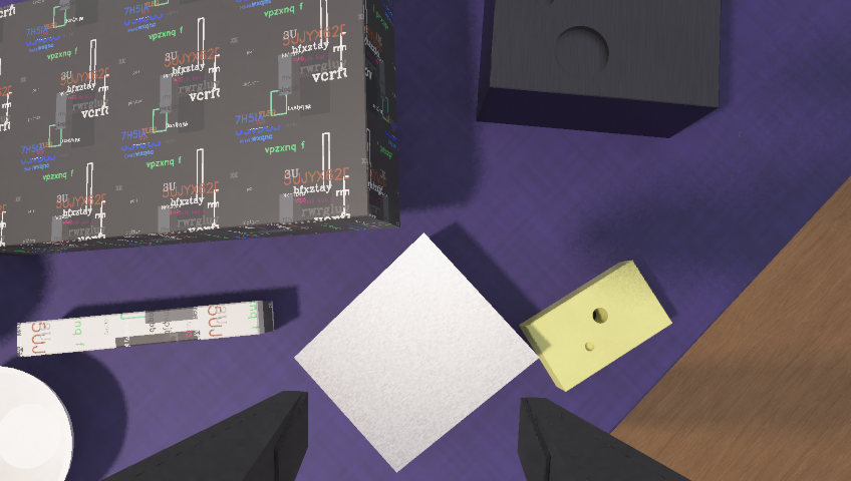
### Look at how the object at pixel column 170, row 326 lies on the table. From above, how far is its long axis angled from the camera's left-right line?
about 5 deg

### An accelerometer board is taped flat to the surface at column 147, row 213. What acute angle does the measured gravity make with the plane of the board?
about 72 deg

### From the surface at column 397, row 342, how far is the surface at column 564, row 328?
about 9.5 centimetres

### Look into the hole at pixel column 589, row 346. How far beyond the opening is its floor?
about 0.4 centimetres

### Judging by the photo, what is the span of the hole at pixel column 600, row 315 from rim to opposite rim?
about 0.9 centimetres

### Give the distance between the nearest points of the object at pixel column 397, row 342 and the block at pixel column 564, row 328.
about 0.6 centimetres

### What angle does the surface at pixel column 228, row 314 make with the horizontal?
about 0 deg

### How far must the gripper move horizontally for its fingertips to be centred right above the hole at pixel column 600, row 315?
about 11.1 centimetres

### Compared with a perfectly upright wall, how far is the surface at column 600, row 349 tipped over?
about 90 deg

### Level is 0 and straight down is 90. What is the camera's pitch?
about 83 deg

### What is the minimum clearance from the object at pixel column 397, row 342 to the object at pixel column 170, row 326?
about 2.0 centimetres

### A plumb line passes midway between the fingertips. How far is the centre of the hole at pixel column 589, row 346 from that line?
about 10.3 centimetres

